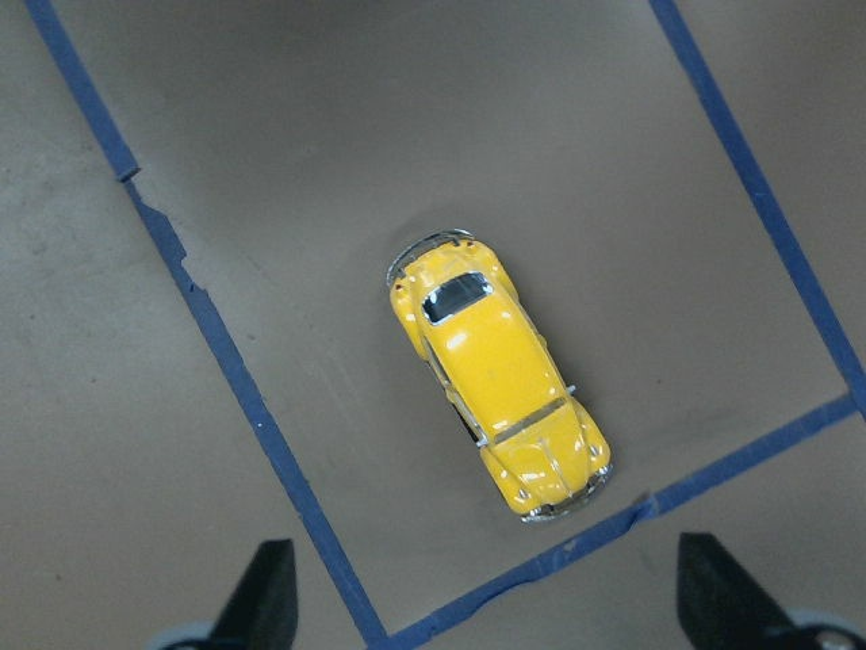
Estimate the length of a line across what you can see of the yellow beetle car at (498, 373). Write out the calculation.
Physical size ≈ 4.3 cm
Edge pixels: (451, 401), (546, 345)
Apparent size = √((546 - 451)² + (401 - 345)²) = 110 px
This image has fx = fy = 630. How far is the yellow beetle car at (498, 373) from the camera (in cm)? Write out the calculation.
Depth = focal length × physical size / apparent size = 630 × 4.3 / 110 = 24.6 cm
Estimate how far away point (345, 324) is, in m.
0.27
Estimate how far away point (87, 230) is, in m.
0.27
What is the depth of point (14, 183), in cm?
27.0
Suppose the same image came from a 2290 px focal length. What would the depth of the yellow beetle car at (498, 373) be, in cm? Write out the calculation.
Depth = focal length × physical size / apparent size = 2290 × 4.3 / 110 = 89.5 cm
